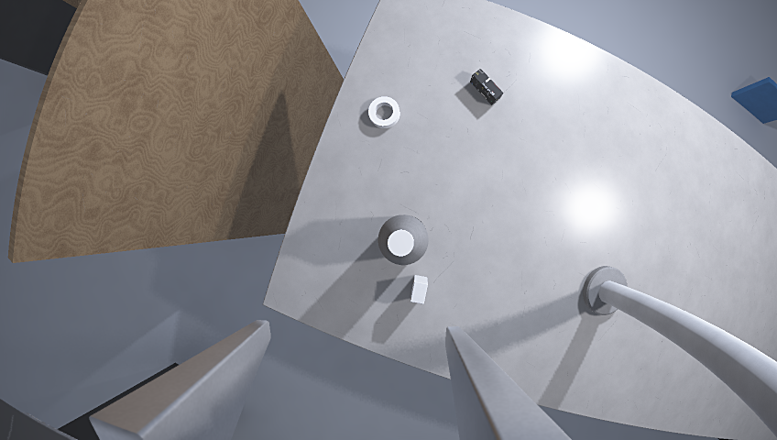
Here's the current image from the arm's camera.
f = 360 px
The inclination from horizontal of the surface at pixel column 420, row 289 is 0°.
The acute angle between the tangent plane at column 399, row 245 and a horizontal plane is 0°.
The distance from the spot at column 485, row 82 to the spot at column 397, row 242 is 338 millimetres.
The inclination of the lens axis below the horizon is 85°.
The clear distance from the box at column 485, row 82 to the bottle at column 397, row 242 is 240 millimetres.
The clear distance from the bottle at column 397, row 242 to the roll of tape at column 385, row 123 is 155 millimetres.
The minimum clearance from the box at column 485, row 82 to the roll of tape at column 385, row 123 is 137 millimetres.
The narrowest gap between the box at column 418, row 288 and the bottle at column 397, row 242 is 36 millimetres.
